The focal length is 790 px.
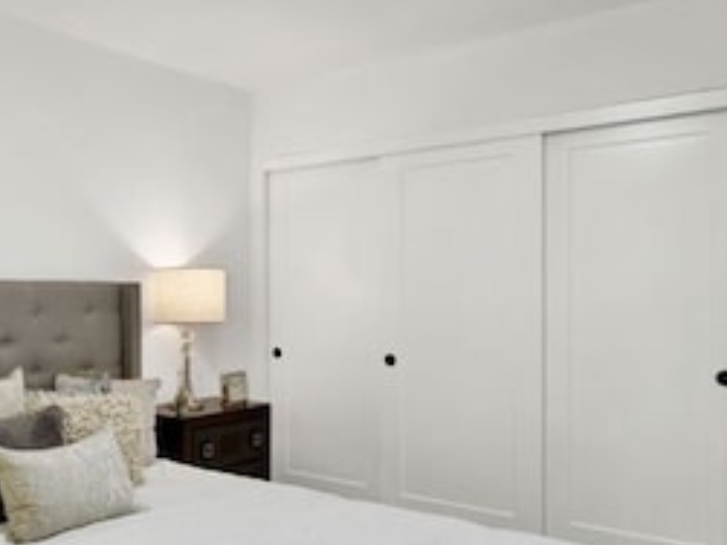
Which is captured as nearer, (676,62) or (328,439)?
(676,62)

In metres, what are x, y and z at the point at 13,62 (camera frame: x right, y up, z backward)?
(-1.51, 0.90, -3.17)

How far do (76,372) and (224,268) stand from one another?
1.33m

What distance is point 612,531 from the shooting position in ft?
12.5

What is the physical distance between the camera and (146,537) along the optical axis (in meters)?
2.10

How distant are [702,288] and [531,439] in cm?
96

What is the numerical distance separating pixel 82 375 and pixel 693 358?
2.57 metres

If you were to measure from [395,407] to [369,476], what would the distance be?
426 mm

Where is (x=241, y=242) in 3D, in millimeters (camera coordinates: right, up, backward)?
(-746, 171, -4576)

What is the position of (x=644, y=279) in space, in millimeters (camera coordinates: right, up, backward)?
(1135, -47, -3778)

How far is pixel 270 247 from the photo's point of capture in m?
4.64

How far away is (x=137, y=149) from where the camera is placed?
3.83m

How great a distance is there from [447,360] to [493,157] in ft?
3.31

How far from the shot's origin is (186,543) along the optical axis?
2077 millimetres

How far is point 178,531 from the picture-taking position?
7.11ft

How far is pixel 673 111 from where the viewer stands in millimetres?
3699

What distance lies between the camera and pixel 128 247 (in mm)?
3753

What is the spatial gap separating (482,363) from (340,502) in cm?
163

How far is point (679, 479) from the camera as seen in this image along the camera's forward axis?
3692 mm
